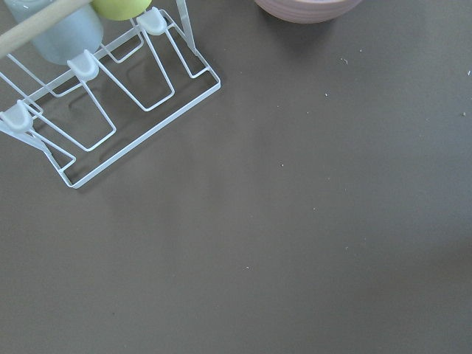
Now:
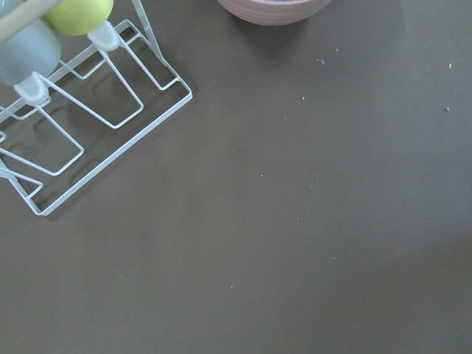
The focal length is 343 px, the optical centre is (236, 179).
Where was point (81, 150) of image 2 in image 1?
[113, 129]
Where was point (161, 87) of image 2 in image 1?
[192, 75]
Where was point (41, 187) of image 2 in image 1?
[74, 161]
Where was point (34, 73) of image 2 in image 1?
[86, 51]
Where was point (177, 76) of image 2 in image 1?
[207, 66]
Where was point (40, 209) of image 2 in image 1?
[71, 182]
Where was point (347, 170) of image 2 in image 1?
[364, 166]
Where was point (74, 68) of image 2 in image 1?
[111, 52]
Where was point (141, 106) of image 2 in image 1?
[172, 91]
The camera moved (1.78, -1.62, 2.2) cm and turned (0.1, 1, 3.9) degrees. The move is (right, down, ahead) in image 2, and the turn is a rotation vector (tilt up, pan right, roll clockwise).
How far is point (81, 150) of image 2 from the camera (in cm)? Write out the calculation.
Match in image 1: (113, 129)
Lens distortion: small
Without the rotation = (113, 129) rotated by (-0.1, -1, -3.9) degrees = (103, 138)
Parallax in x = 103 − 81 = 22 px
Pixels from centre = 103 − 236 = -133 px
Depth = (focal length × move right − pixels from centre × move ahead) / parallax = (343 × 1.78 − (-133) × 2.2) / 22 = (610.54 − (-292.6)) / 22 = 903.14 / 22 = 41.1 cm
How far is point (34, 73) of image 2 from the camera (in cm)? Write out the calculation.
Match in image 1: (86, 51)
Lens distortion: small
Without the rotation = (86, 51) rotated by (-0.1, -1, -3.9) degrees = (70, 61)
Parallax in x = 70 − 34 = 36 px
Pixels from centre = 70 − 236 = -166 px
Depth = (focal length × move right − pixels from centre × move ahead) / parallax = (343 × 1.78 − (-166) × 2.2) / 36 = (610.54 − (-365.2)) / 36 = 975.74 / 36 = 27.1 cm
